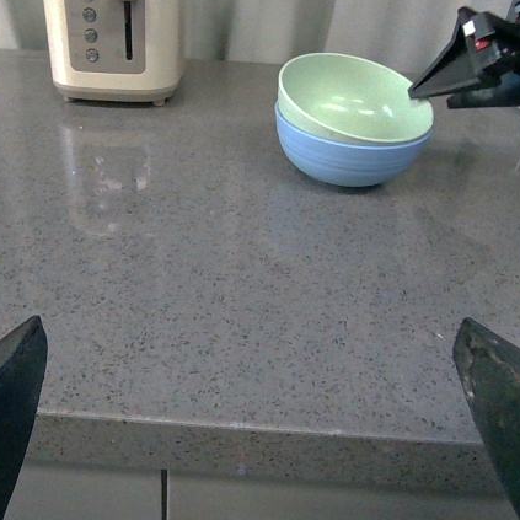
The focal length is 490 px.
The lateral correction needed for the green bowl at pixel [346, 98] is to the right.
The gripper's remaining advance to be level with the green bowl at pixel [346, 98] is 40.3 cm.
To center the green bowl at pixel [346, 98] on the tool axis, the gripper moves 13.4 cm to the right and 5.7 cm down.
